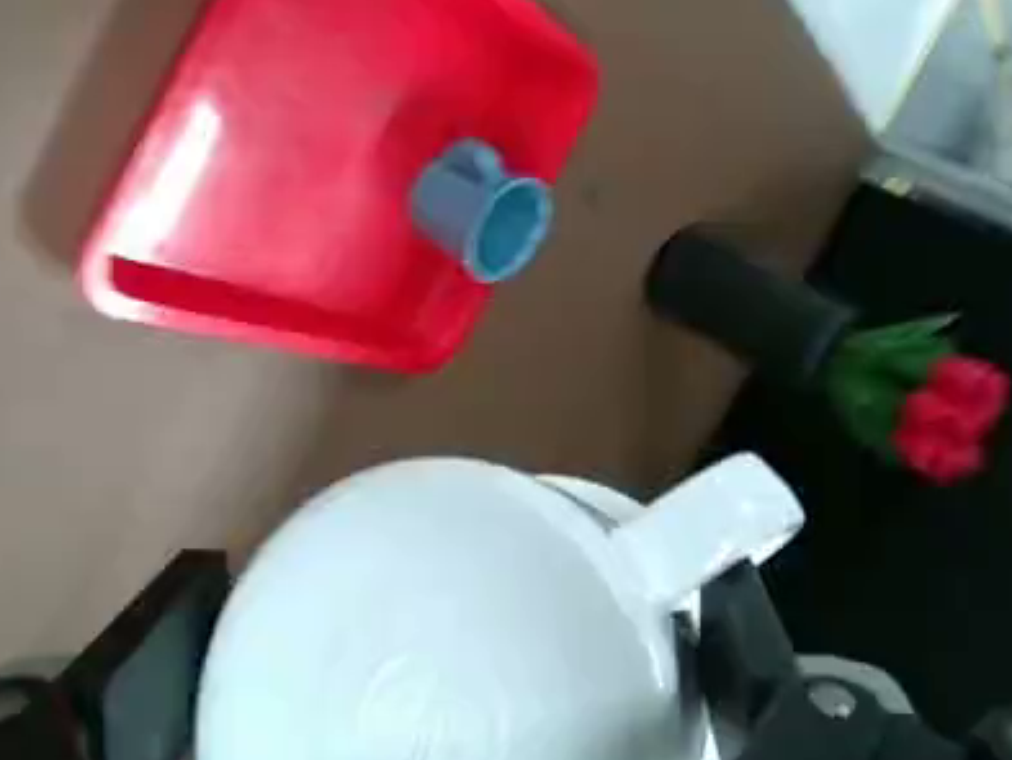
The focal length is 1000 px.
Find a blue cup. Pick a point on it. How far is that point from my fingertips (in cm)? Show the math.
Where the fingertips would meet: pixel (466, 578), depth ≈ 15.6 cm
Blue cup: pixel (477, 212), depth ≈ 63.5 cm
Forward = object depth − fingertip depth = 63.5 − 15.6 = 47.9 cm
Right of the fingertips ≈ -1.8 cm
Down from the fingertips ≈ -7.7 cm
Total distance = √(forward² + right² + down²) = √(47.9² + (-1.8)² + (-7.7)²) = 48.5 cm
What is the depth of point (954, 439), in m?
0.85
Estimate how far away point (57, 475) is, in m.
0.57
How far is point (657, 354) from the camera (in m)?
1.11
